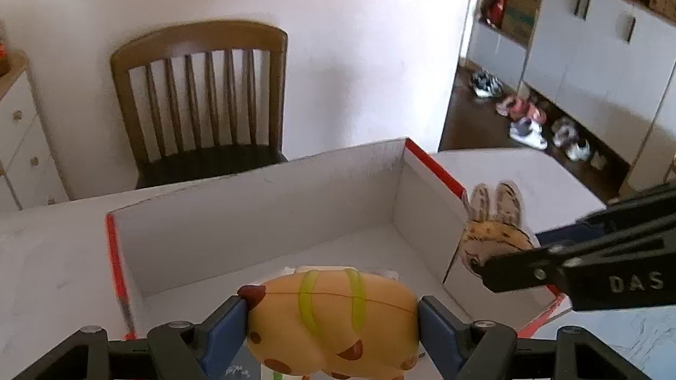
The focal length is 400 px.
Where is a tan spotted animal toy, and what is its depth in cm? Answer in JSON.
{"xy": [490, 233], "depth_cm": 19.1}
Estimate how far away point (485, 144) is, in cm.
210.4
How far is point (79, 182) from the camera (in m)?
1.060
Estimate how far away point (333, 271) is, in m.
0.147
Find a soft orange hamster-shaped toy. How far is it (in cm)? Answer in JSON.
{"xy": [343, 323], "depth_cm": 13.4}
